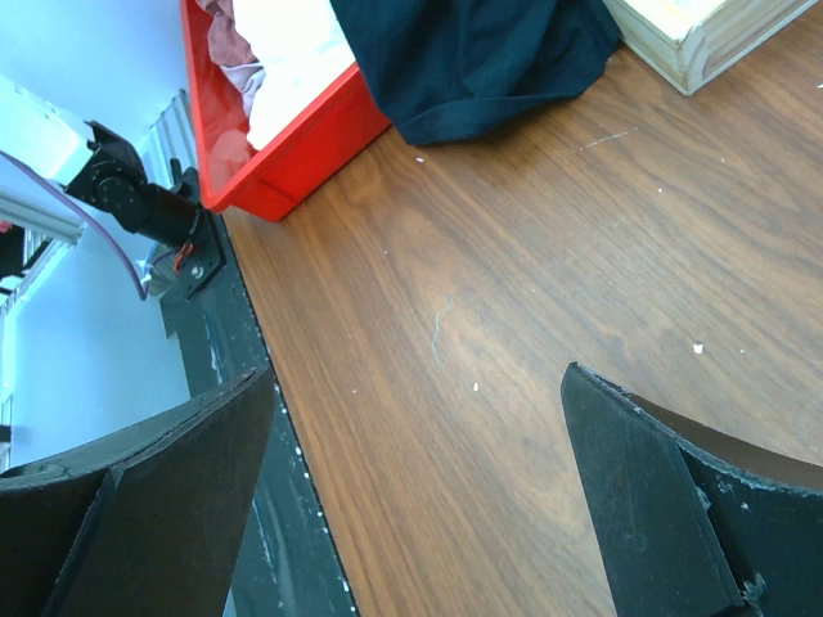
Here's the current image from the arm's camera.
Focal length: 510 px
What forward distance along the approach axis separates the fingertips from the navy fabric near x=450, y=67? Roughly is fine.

Approximately 11 in.

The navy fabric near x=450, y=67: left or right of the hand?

Right.

